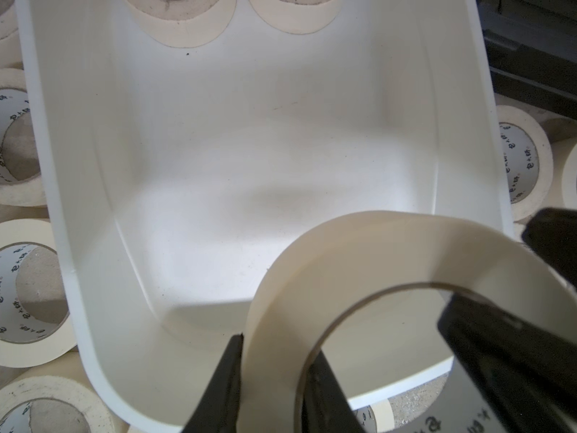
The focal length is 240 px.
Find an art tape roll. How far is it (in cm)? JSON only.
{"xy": [14, 340], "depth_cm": 20.4}
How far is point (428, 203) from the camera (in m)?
0.252
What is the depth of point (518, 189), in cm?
26.9
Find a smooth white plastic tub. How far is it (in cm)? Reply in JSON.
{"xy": [206, 149], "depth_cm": 25.5}
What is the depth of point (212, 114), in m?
0.257
